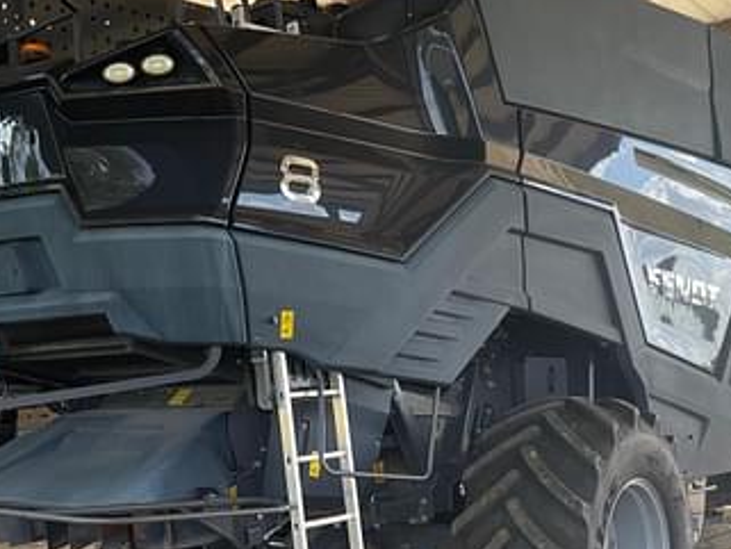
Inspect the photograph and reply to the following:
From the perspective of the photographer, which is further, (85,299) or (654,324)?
(654,324)

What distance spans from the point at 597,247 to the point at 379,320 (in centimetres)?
116

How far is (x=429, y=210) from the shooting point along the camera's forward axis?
4027mm

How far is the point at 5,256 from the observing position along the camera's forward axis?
401 centimetres

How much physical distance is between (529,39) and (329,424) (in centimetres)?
169

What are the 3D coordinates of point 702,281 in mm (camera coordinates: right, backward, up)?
(1521, -5289, -32)

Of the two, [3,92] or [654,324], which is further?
[654,324]

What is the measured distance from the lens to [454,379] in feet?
13.7

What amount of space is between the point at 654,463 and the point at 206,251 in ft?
6.55

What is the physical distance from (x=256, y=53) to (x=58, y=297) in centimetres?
103

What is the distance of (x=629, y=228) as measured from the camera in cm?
479

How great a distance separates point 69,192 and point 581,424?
77.7 inches

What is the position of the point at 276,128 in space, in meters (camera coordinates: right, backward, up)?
(-0.28, -3.69, 0.46)

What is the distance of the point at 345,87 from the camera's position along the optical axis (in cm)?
390

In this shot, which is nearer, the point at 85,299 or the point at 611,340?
the point at 85,299

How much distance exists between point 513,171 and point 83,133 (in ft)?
5.08

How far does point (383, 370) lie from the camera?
393 centimetres

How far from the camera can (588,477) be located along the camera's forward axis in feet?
13.3

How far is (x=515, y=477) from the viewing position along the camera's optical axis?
4066 mm

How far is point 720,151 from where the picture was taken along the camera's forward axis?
5585 mm

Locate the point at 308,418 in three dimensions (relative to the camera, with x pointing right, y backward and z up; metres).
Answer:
(-0.19, -3.86, -0.48)
